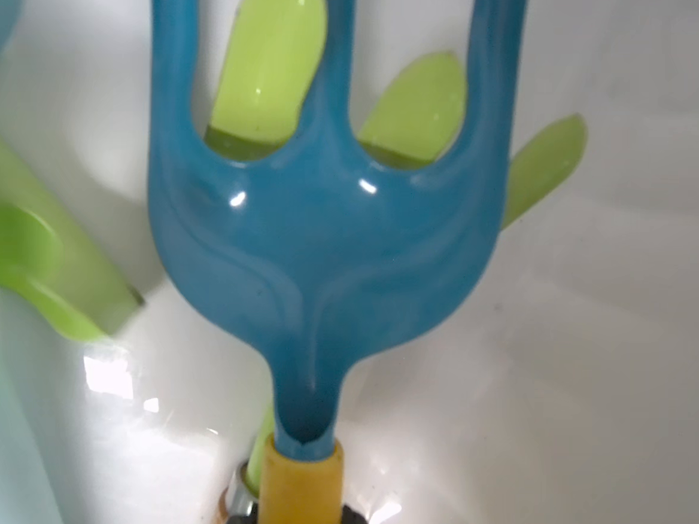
Tell me how far into the scene the spot at column 173, row 104 sits, measured from the camera. (in centimetres)
7.9 cm
Find the distance between the spot at column 511, row 253 and the camera. (in centimetres)
11.8 cm
the spot at column 86, row 69 vs the spot at column 246, row 465, which is further away
The spot at column 246, row 465
Could you work out the distance between the spot at column 86, row 69 and the spot at column 511, row 253, in centimetres?
11.0 cm
